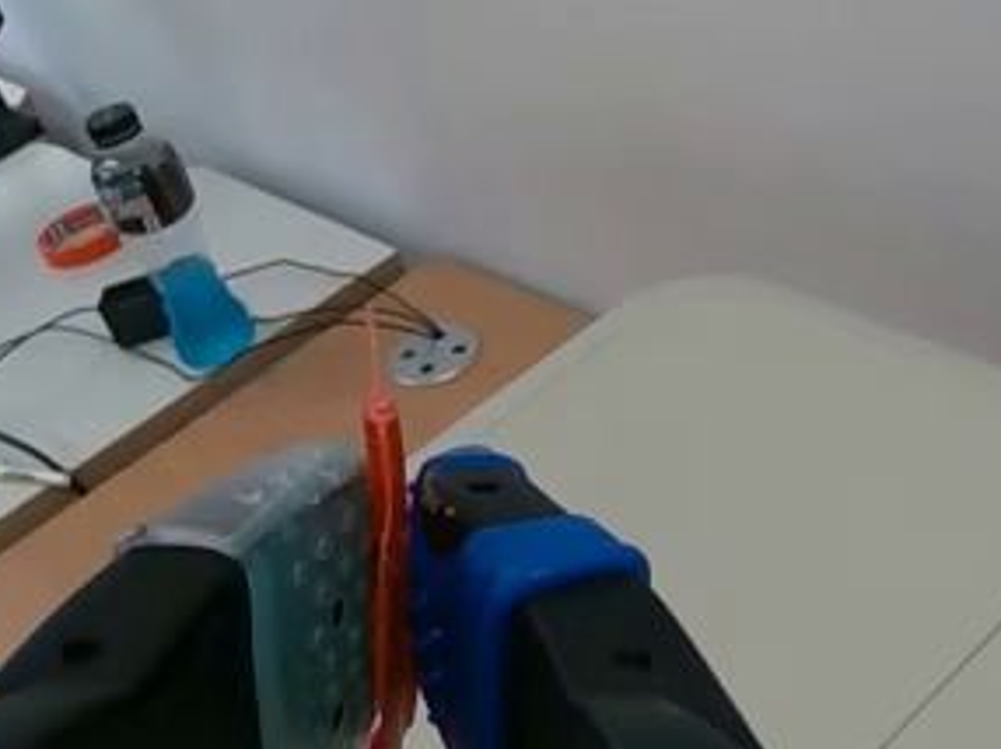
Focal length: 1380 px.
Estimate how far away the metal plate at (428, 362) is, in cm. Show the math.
Actual size ≈ 7.3 cm
Edges: (390, 369), (478, 345)
Apparent size = √((478 − 390)² + (369 − 345)²) = 91 px
Distance from the camera = focal length × actual size ÷ apparent size = 1380 × 7.3 ÷ 91 = 110.7 cm
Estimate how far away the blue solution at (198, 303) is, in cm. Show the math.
Actual size ≈ 9.5 cm
Edges: (177, 260), (229, 363)
Apparent size = √((229 − 177)² + (363 − 260)²) = 115 px
Distance from the camera = focal length × actual size ÷ apparent size = 1380 × 9.5 ÷ 115 = 114.0 cm
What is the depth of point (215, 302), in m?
1.149
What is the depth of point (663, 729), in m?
0.082
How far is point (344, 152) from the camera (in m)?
1.240
